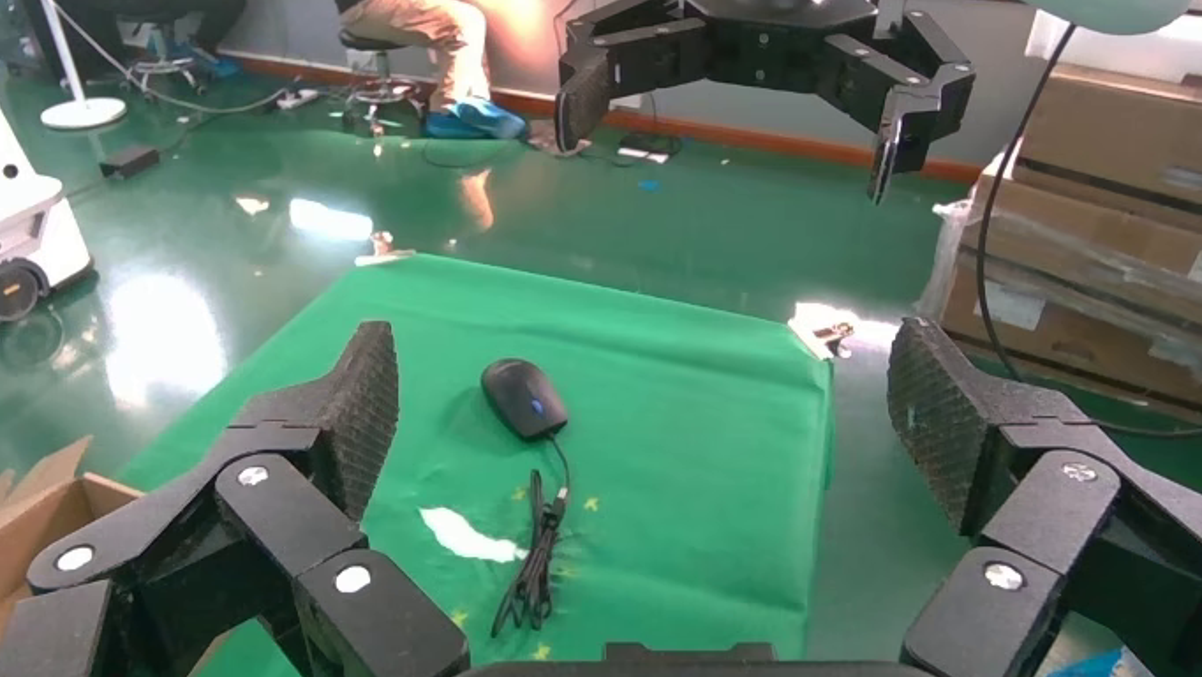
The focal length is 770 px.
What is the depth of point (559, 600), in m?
0.571
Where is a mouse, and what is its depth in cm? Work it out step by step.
Location: (526, 399)
Edge pixels: (498, 415), (549, 381)
Apparent span = √((549 − 498)² + (415 − 381)²) = 61 px
Physical span ≈ 6.0 cm
Depth = focal length × physical span ÷ apparent span = 770 × 6.0 ÷ 61 = 75.7 cm
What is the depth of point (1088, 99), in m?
1.750
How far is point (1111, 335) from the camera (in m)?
1.953
